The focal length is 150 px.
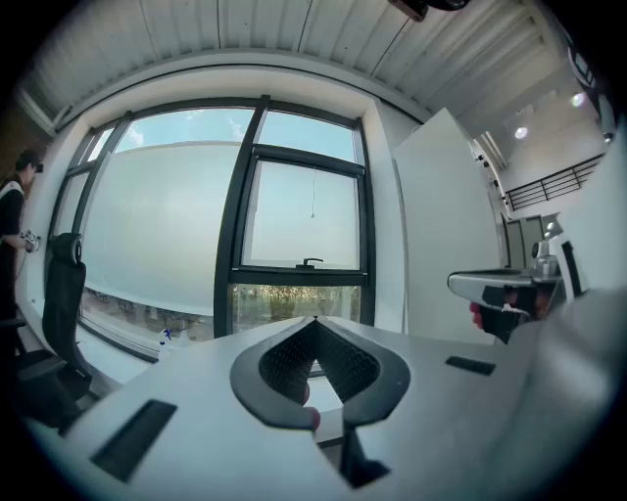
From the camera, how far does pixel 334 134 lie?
119.4 cm

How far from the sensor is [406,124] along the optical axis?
980mm

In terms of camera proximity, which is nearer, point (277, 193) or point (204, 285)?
point (204, 285)

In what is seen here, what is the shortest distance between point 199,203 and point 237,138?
0.585 meters

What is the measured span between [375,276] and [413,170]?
68.5 cm

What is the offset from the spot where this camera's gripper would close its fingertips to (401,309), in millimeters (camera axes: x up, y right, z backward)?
(-271, 451, -570)

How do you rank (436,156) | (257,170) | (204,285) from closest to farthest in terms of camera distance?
(436,156) < (204,285) < (257,170)

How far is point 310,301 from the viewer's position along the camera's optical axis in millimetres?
926

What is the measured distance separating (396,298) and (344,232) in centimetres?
55.9

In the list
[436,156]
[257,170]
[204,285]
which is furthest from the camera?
[257,170]

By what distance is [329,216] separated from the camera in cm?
103.7

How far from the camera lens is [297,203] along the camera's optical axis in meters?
0.986

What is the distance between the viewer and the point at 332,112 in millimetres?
1133

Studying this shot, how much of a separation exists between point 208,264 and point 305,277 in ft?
1.919

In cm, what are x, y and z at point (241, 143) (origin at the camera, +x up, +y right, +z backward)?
(78.8, -54.1, -90.4)

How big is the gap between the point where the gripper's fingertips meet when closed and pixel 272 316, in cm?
87.1

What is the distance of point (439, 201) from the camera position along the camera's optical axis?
20.76 inches

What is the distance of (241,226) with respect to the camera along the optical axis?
2.591ft

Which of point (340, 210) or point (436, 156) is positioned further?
point (340, 210)

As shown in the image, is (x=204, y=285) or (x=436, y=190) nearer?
(x=436, y=190)

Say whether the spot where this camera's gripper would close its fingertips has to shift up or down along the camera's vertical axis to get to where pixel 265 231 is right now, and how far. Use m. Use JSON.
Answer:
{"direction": "up", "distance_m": 0.160}

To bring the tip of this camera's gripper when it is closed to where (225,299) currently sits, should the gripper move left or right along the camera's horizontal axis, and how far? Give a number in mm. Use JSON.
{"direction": "left", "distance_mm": 465}

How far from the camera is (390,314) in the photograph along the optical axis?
2.458 ft

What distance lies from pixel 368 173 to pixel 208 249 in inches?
49.54

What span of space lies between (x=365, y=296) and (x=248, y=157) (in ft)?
3.975

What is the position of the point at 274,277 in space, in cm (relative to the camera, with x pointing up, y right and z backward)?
(-16.5, -22.0, -80.9)

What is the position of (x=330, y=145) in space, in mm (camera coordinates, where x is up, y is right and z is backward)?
(916, 149, -1152)
